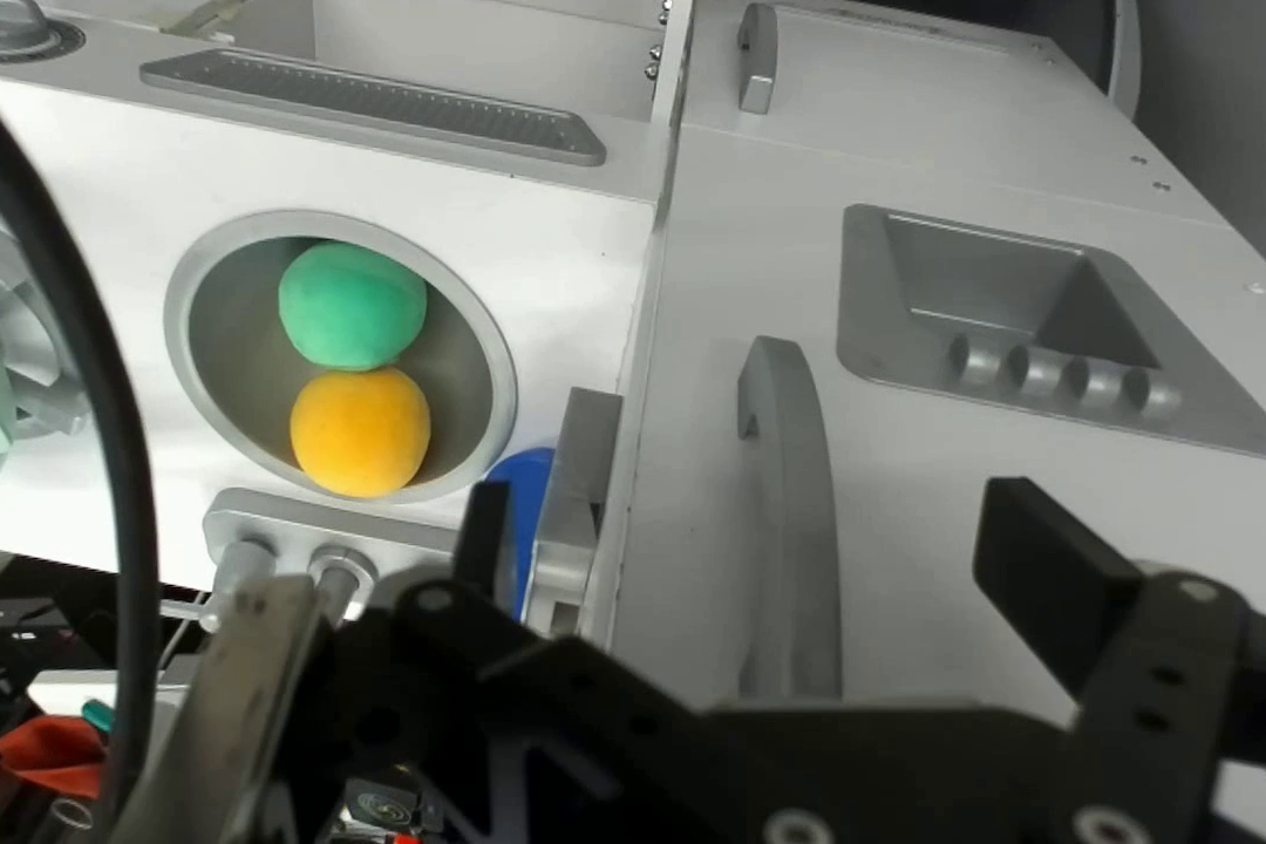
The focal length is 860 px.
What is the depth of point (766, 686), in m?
0.154
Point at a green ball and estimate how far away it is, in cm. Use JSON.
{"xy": [348, 291], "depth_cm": 37.8}
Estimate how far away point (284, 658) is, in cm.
10.1
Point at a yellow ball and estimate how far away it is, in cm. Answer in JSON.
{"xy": [359, 417], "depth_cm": 39.6}
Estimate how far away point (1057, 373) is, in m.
0.269
